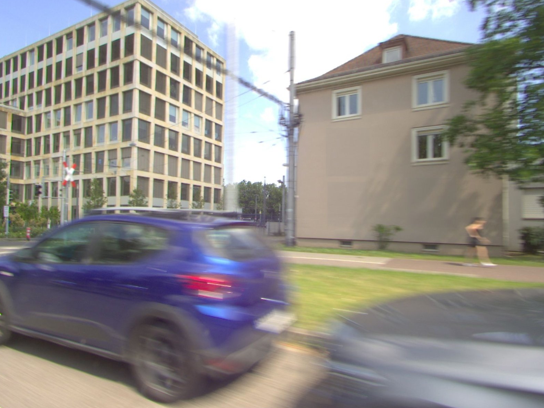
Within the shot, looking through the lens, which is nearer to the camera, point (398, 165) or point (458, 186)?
point (458, 186)

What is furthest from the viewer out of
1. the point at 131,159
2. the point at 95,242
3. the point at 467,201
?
the point at 131,159

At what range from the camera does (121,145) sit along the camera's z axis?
45104mm

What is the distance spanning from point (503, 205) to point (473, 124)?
4.72 m

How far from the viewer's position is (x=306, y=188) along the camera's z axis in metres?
22.1

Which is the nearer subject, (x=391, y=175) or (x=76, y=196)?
(x=391, y=175)

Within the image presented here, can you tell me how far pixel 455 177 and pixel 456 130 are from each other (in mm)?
4002

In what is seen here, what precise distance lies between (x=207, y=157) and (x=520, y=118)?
49.1 m

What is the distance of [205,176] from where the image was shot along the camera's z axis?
188ft

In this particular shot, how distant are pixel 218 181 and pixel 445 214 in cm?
4639

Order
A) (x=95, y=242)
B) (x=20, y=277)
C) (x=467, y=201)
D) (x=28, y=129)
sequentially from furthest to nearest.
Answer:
(x=28, y=129), (x=467, y=201), (x=20, y=277), (x=95, y=242)

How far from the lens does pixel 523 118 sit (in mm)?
13706

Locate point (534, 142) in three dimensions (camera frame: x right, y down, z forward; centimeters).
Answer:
(930, -209, 1254)

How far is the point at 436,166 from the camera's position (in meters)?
18.7

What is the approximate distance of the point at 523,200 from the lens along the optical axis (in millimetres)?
19593

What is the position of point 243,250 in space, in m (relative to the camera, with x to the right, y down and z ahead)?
(-0.26, 0.41, 3.03)

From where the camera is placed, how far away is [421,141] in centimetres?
2202

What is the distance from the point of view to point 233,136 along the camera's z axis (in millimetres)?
5902

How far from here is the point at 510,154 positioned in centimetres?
1272

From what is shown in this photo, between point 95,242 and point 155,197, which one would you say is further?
point 155,197

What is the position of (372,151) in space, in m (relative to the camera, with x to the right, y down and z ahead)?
(5.88, -2.93, 20.23)

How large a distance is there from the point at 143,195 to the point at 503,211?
34501 millimetres

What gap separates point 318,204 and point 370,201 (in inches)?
124
